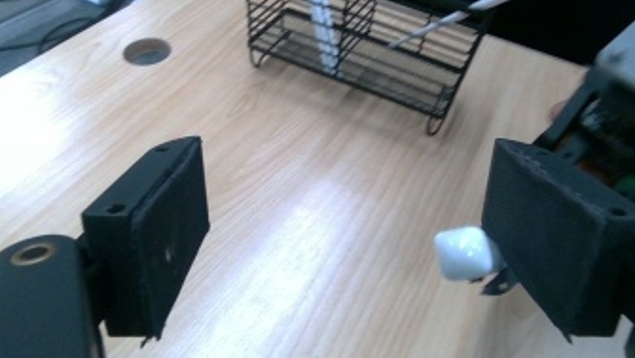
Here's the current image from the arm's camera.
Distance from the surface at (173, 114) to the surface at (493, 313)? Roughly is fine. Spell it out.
thirty-one centimetres
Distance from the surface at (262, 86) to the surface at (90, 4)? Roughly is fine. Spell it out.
one hundred sixty-two centimetres
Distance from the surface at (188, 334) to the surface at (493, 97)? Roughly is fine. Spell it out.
thirty-six centimetres
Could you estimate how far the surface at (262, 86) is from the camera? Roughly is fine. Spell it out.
forty-one centimetres
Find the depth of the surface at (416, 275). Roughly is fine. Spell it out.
twenty-nine centimetres
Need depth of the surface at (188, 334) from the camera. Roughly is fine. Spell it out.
twenty-six centimetres
